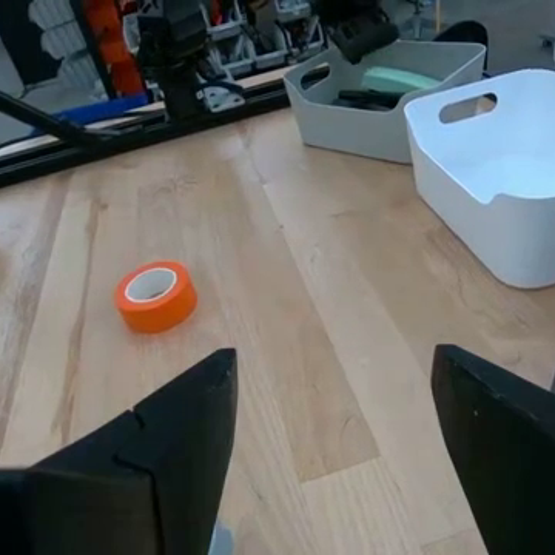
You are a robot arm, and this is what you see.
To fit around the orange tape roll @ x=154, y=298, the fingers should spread 5.8 centimetres.
